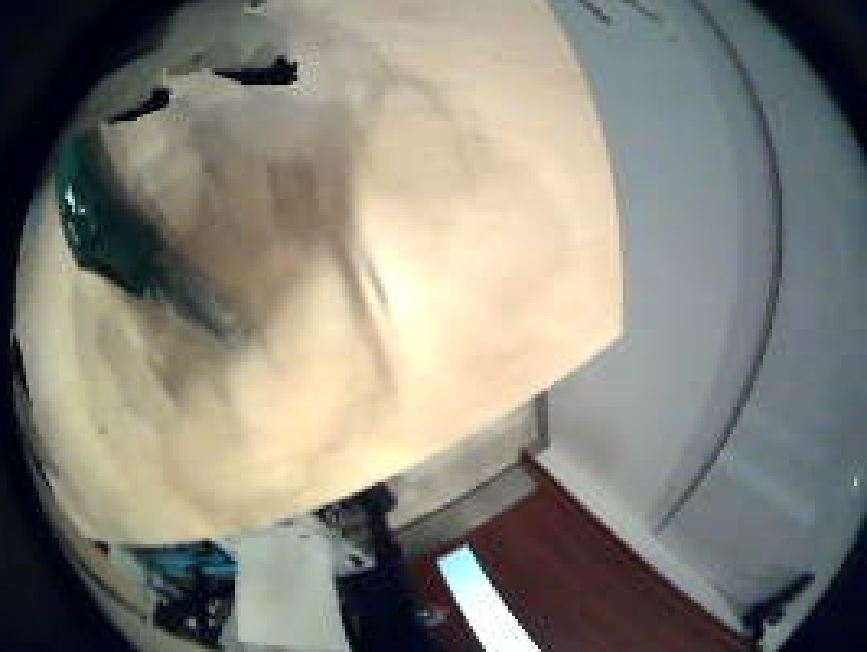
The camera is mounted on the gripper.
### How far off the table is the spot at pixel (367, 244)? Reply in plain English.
Measured up from the table, the spot at pixel (367, 244) is at 0.0 inches.

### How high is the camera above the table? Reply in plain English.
The lens's height over the table is 4.4 inches.

